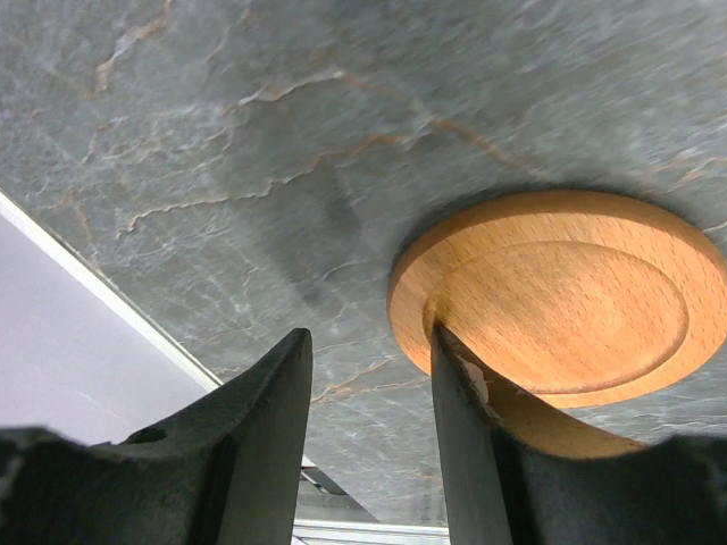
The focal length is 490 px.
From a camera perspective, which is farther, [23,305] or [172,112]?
[23,305]

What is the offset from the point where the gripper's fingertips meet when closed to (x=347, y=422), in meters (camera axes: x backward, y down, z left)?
(-0.071, 0.049, 0.009)

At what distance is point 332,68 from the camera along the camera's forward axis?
99mm

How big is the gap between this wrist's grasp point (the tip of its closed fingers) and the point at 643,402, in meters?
0.100

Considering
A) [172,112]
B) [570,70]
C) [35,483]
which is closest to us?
[35,483]

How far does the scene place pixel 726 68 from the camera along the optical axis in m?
0.085

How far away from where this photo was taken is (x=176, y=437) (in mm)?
70

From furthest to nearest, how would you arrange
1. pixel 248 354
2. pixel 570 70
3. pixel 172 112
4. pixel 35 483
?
pixel 248 354 > pixel 172 112 > pixel 570 70 > pixel 35 483

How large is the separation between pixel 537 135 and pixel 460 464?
0.224 feet

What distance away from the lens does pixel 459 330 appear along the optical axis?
0.145m

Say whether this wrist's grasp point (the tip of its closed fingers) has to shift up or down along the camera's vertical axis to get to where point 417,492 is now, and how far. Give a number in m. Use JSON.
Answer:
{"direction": "down", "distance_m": 0.103}

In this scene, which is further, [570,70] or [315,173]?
[315,173]

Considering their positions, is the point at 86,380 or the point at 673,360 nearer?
the point at 673,360

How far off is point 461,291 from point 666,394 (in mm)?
88

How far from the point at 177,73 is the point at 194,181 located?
30 millimetres

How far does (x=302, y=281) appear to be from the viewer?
0.497ft

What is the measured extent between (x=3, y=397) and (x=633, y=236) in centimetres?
23.3

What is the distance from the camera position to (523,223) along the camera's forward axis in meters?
0.111

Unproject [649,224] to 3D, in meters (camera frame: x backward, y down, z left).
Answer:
(-0.106, -0.011, -0.063)

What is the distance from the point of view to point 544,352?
0.471ft

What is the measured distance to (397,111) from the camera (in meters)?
0.103

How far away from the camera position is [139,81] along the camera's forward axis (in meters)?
0.110

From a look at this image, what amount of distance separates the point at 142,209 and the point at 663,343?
0.149 meters

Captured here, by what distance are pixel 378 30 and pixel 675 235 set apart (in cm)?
7.7

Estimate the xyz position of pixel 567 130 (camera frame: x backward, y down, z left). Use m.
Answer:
(-0.099, -0.029, -0.042)

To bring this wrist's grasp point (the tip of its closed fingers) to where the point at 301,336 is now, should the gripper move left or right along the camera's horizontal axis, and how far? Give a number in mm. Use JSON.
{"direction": "left", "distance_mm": 18}

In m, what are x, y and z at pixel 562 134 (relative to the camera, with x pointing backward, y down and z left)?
(-0.100, -0.028, -0.041)
